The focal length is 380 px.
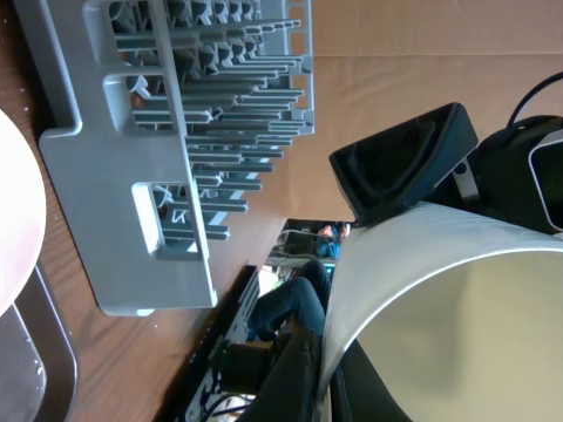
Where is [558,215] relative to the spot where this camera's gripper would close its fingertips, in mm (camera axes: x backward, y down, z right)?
(-64, -32, 116)

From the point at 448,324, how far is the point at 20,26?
0.958ft

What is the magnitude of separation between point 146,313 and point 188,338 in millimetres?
163

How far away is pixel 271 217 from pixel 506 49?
604 millimetres

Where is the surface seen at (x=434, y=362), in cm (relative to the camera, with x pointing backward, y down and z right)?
(-13.3, 5.5, 5.6)

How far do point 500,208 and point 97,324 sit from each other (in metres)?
0.315

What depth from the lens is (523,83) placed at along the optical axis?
2.487ft

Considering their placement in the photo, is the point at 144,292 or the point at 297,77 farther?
the point at 297,77

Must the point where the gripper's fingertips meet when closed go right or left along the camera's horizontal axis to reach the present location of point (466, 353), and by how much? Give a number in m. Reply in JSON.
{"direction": "right", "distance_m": 0.057}

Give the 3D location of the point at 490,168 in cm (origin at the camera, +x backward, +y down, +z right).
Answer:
(-17.8, -2.1, 10.3)

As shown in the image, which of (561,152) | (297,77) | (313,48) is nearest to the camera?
(561,152)

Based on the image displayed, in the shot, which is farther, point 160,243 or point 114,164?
point 160,243

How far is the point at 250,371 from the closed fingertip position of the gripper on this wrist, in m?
0.441

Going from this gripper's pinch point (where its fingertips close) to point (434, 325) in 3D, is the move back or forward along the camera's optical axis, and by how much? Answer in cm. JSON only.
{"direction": "forward", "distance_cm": 4.3}

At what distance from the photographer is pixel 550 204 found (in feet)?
0.526

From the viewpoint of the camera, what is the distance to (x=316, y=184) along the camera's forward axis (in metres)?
0.959

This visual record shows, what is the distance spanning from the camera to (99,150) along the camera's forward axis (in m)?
0.261

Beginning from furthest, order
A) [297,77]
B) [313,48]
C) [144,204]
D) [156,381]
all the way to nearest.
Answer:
[313,48] > [297,77] > [156,381] > [144,204]

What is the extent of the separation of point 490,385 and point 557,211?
0.088 m

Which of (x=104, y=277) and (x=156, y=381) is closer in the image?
(x=104, y=277)

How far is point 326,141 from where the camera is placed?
2.963 feet

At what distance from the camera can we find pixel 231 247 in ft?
2.012

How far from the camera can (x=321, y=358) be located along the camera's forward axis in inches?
3.13

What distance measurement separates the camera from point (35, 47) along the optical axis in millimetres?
243

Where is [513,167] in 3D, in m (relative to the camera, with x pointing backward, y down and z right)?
(-0.172, -0.021, 0.111)

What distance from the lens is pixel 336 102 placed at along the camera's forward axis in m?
0.862

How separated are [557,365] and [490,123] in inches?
32.88
